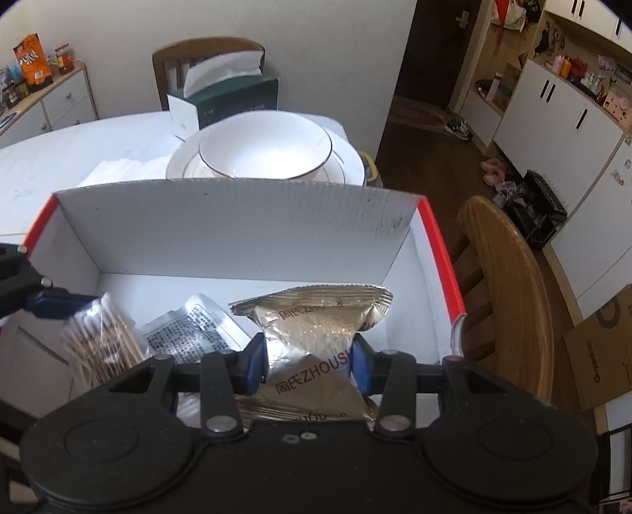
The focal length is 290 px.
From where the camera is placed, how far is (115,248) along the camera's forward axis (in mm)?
214

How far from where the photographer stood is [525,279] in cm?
26.5

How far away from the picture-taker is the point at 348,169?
0.939 feet

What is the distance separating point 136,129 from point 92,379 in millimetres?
450

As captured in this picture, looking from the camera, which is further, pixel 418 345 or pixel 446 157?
pixel 446 157

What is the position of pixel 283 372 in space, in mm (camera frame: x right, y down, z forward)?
(-12, 47, 128)

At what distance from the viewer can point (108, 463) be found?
0.04m

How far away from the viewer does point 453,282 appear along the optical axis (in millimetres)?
145

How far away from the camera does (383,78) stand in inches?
36.94

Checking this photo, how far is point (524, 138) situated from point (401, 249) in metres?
2.12

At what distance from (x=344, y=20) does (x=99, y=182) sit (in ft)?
3.14

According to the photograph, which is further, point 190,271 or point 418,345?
point 190,271

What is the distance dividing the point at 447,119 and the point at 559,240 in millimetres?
1568

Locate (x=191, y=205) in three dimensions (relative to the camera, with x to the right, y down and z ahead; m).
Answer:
(-0.080, -0.044, 0.185)

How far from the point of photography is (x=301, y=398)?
0.13 metres

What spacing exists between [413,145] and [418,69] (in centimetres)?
99.7

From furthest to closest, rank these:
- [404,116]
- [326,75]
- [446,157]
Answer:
1. [404,116]
2. [446,157]
3. [326,75]

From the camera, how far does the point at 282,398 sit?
128 mm

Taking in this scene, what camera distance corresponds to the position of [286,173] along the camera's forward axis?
0.26m

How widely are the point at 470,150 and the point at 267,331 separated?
2.56 meters

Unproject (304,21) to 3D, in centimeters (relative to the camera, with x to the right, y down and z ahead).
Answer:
(-1.7, -86.3, 75.5)

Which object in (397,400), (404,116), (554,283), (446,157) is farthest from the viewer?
(404,116)

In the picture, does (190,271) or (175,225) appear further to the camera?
(190,271)
